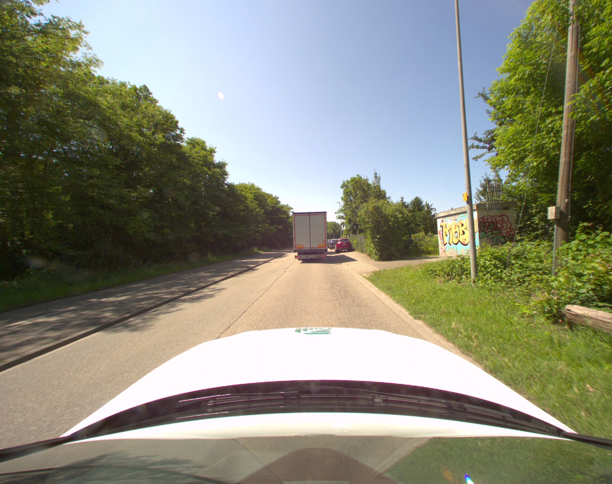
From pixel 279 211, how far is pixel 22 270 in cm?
4183

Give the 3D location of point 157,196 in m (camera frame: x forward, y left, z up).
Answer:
(16.74, 11.18, 3.21)

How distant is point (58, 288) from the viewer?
8.62m

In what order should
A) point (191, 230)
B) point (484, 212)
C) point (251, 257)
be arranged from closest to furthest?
point (484, 212) → point (191, 230) → point (251, 257)

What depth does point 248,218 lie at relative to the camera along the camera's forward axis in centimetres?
3237

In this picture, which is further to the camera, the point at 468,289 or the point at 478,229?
the point at 478,229

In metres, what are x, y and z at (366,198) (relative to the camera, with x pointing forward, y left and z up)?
(17.75, -4.35, 3.22)

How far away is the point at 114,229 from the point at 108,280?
9.62 metres

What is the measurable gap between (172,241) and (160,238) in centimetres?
150

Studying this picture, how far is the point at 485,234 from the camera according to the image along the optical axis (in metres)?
10.7

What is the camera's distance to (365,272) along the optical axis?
10926 millimetres

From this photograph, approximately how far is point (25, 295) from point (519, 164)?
15.5m

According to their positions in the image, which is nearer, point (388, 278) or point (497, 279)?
point (497, 279)

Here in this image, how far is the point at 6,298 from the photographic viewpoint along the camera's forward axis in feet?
22.7

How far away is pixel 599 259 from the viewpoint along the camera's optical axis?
3542 mm

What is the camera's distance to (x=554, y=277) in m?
3.41

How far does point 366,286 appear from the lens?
7.73 meters

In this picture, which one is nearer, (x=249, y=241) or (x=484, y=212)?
(x=484, y=212)

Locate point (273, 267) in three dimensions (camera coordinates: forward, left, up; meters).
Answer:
(15.28, 2.44, -1.78)

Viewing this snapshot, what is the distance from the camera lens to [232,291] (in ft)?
26.2

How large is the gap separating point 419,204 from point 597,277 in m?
75.2

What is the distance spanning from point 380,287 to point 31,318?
9251 millimetres

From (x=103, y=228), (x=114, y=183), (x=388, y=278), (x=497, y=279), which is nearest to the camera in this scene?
(x=497, y=279)
